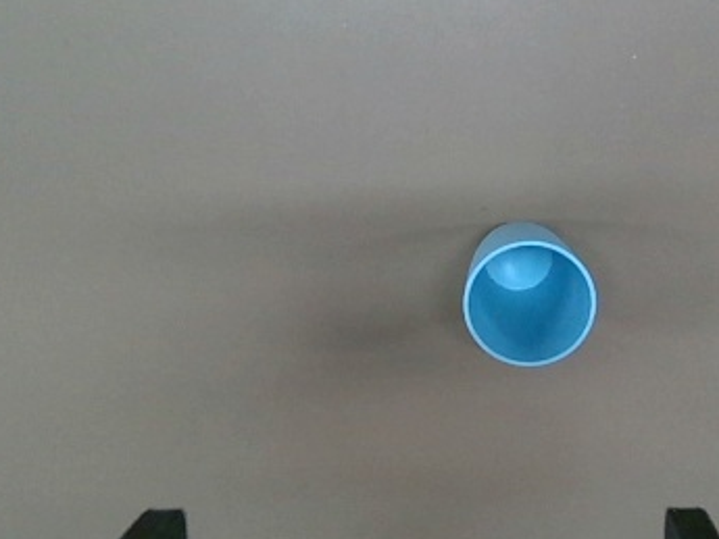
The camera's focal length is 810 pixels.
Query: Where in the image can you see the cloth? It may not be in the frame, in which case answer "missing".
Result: missing
Query: is there a blue cup here
Answer yes or no.
Result: Yes
